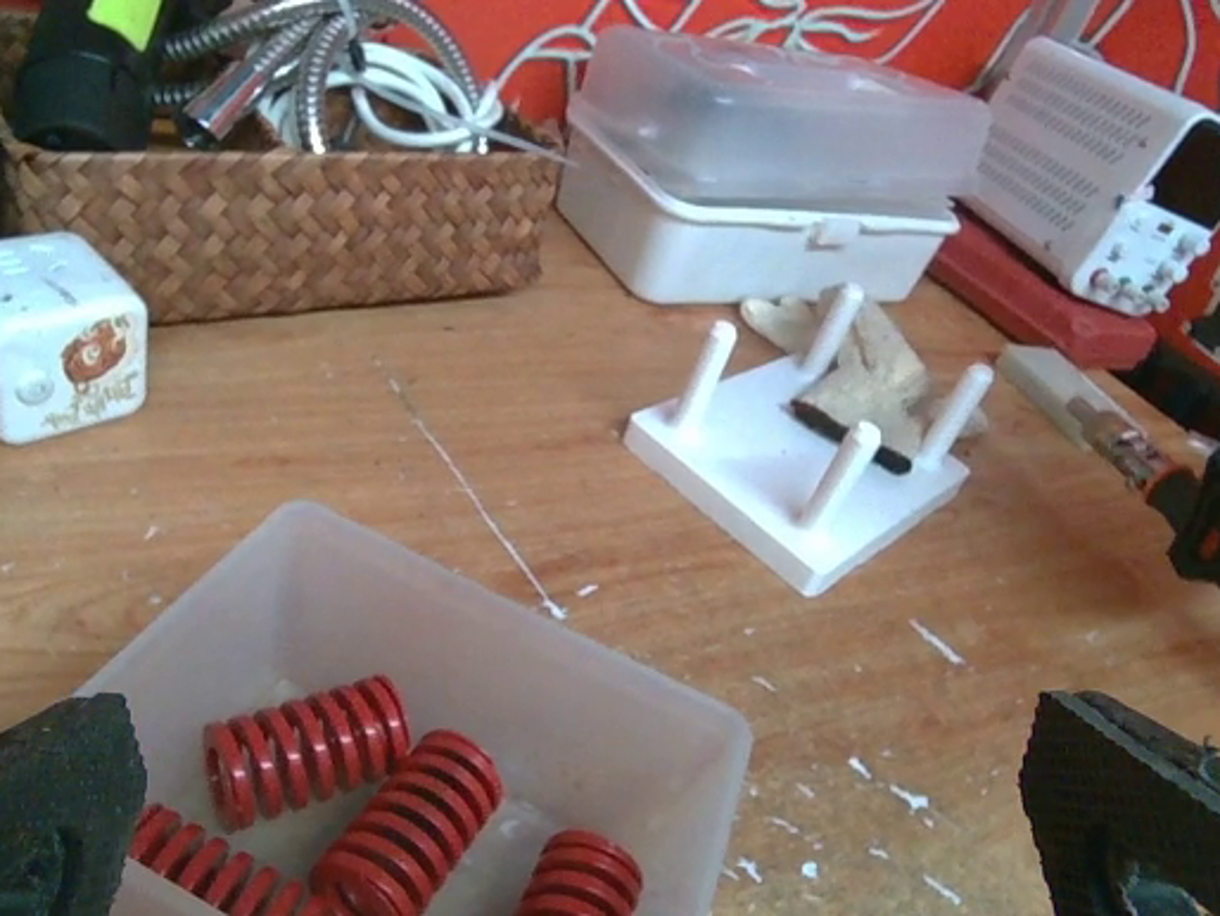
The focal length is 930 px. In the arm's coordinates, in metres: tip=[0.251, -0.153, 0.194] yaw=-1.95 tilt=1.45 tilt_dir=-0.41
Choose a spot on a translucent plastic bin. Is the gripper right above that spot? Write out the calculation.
Translucent plastic bin: pixel (582, 653)
Where the gripper would land: below the picture
Gap right in the picture ≈ 0.030 m
Gap up in the picture ≈ 0.115 m
Picture right, in the arm's axes = (cos(yaw), sin(yaw)) = (cos(-1.95), sin(-1.95)) = (-0.370, -0.929)
Picture up, in the arm's axes = (-sin(yaw), cos(yaw)) = (0.929, -0.370)
Move = gap right * picture right + gap up * picture up = 0.030 * (-0.370, -0.929) + 0.115 * (0.929, -0.370) = (0.096, -0.070) m
Target = tip + move = (0.251, -0.153) + (0.096, -0.070) = (0.347, -0.223) m
Distance to move = sqrt(0.096^2 + (-0.070)^2) = 0.119 m
Lined up (within 0.02 m)? 0.119 >= 0.02, so no
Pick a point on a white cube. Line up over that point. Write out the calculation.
White cube: pixel (36, 335)
Where the gripper would land: below the picture
Gap right in the picture ≈ -0.166 m
Gap up in the picture ≈ 0.223 m
Picture right, in the arm's axes = (cos(yaw), sin(yaw)) = (cos(-1.95), sin(-1.95)) = (-0.370, -0.929)
Picture up, in the arm's axes = (-sin(yaw), cos(yaw)) = (0.929, -0.370)
Move = gap right * picture right + gap up * picture up = -0.166 * (-0.370, -0.929) + 0.223 * (0.929, -0.370) = (0.269, 0.072) m
Target = tip + move = (0.251, -0.153) + (0.269, 0.072) = (0.520, -0.081) m
Distance to move = sqrt(0.269^2 + 0.072^2) = 0.278 m
Already lined up (within 0.02 m)? 0.278 >= 0.02, so no
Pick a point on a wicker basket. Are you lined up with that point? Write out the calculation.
Wicker basket: pixel (274, 214)
Where the gripper would land: below the picture
Gap right in the picture ≈ -0.115 m
Gap up in the picture ≈ 0.335 m
Picture right, in the arm's axes = (cos(yaw), sin(yaw)) = (cos(-1.95), sin(-1.95)) = (-0.370, -0.929)
Picture up, in the arm's axes = (-sin(yaw), cos(yaw)) = (0.929, -0.370)
Move = gap right * picture right + gap up * picture up = -0.115 * (-0.370, -0.929) + 0.335 * (0.929, -0.370) = (0.354, -0.017) m
Target = tip + move = (0.251, -0.153) + (0.354, -0.017) = (0.605, -0.170) m
Distance to move = sqrt(0.354^2 + (-0.017)^2) = 0.354 m
Lined up (within 0.02 m)? 0.354 >= 0.02, so no
